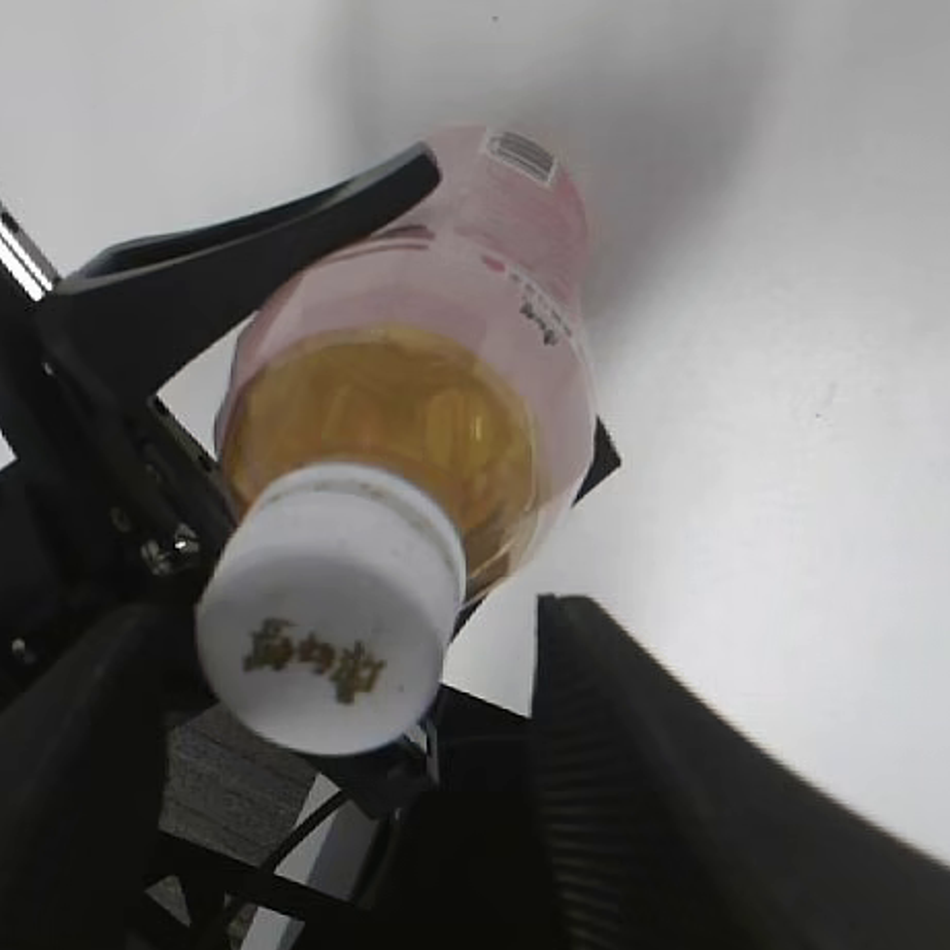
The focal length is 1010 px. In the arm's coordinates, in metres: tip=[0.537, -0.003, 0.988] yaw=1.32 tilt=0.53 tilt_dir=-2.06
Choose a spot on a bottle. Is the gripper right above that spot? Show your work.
Bottle: at (419, 394)
Spot straight below the gripper: (349, 669)
Offset right in the picture ~ -0.001 m
Offset up in the picture ~ 0.029 m
Picture right, in the arm's axes = (cos(yaw), sin(yaw)) = (cos(1.32), sin(1.32)) = (0.248, 0.969)
Picture up, in the arm's axes = (-sin(yaw), cos(yaw)) = (-0.969, 0.248)
Move = offset right * picture right + offset up * picture up = -0.001 * (0.248, 0.969) + 0.029 * (-0.969, 0.248) = (-0.028, 0.006) m
Target = tip + move = (0.537, -0.003) + (-0.028, 0.006) = (0.509, 0.003) m
Distance to move = sqrt((-0.028)**2 + 0.006**2) = 0.029 m
Lined up (within 0.02 m)? 0.029 >= 0.02, so no
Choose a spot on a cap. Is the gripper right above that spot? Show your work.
Cap: at (320, 613)
Spot straight below the gripper: (349, 669)
Offset right in the picture ~ 0.003 m
Offset up in the picture ~ 0.013 m
Picture right, in the arm's axes = (cos(yaw), sin(yaw)) = (cos(1.32), sin(1.32)) = (0.248, 0.969)
Picture up, in the arm's axes = (-sin(yaw), cos(yaw)) = (-0.969, 0.248)
Move = offset right * picture right + offset up * picture up = 0.003 * (0.248, 0.969) + 0.013 * (-0.969, 0.248) = (-0.012, 0.006) m
Target = tip + move = (0.537, -0.003) + (-0.012, 0.006) = (0.525, 0.003) m
Distance to move = sqrt((-0.012)**2 + 0.006**2) = 0.013 m
Lined up (within 0.02 m)? 0.013 < 0.02, so yes
